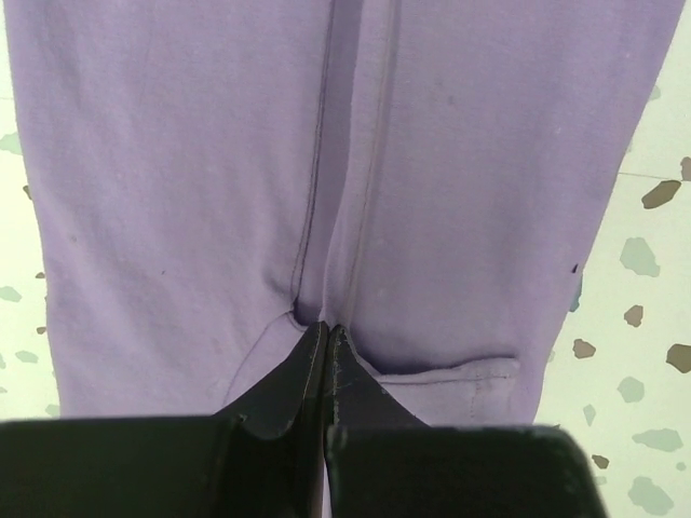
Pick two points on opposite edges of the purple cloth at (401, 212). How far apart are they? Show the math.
Physical size ≈ 22.8 cm
Opposite edges: (37, 212), (603, 212)
Apparent size = 603 - 37 = 566 px
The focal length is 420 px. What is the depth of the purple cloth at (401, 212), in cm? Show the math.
Depth = focal length · physical size / apparent size = 420 · 22.8 / 566 = 16.9 cm
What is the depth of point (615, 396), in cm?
18.8
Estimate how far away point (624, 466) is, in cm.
20.1
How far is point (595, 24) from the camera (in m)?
0.138
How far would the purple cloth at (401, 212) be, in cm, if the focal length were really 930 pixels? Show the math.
Depth = focal length · physical size / apparent size = 930 · 22.8 / 566 = 37.5 cm
